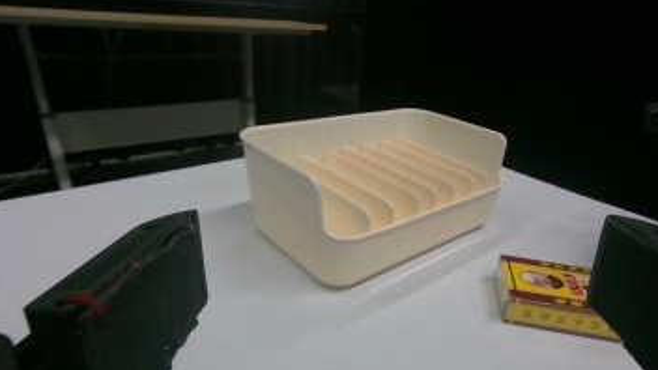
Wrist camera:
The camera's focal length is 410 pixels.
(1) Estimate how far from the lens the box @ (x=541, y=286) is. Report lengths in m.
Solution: 0.298 metres
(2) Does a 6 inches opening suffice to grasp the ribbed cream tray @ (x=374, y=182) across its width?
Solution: no
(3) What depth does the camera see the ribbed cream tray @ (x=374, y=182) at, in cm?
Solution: 35.6 centimetres
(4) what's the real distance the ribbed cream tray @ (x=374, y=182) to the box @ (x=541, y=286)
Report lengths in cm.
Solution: 15.7 centimetres
